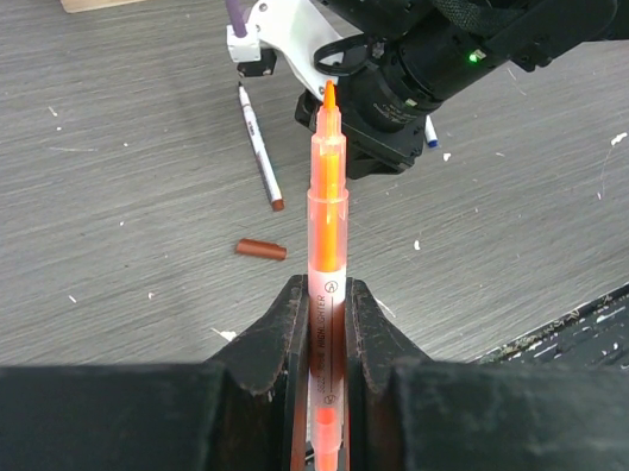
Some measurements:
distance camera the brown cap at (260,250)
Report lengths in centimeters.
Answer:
39.5 cm
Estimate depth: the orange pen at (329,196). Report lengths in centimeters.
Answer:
10.9 cm
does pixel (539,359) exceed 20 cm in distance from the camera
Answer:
yes
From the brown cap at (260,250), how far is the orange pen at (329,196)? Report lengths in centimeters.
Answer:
29.1 cm
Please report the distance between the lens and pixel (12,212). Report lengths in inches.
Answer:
14.7 in
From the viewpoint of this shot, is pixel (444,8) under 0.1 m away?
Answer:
no
